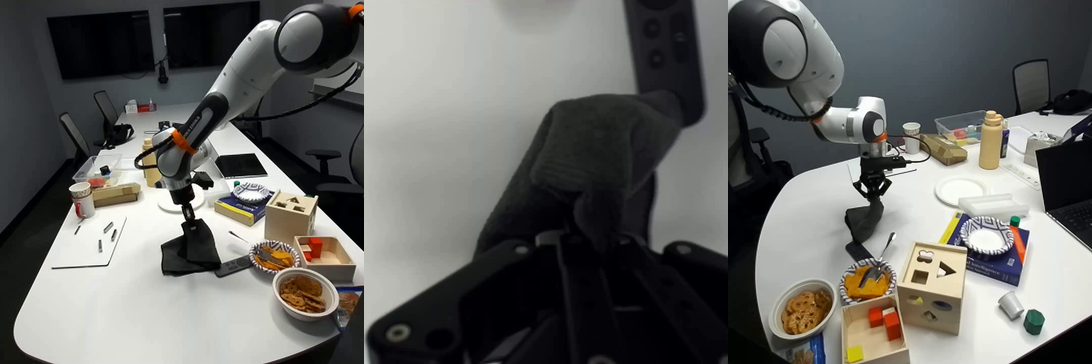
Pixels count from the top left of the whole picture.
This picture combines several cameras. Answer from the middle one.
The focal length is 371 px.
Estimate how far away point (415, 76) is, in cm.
22.7
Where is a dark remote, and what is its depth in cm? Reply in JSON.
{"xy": [672, 55], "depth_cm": 24.5}
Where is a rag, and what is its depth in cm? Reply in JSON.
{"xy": [591, 141], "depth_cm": 13.4}
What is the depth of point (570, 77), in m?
0.24
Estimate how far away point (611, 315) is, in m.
0.09
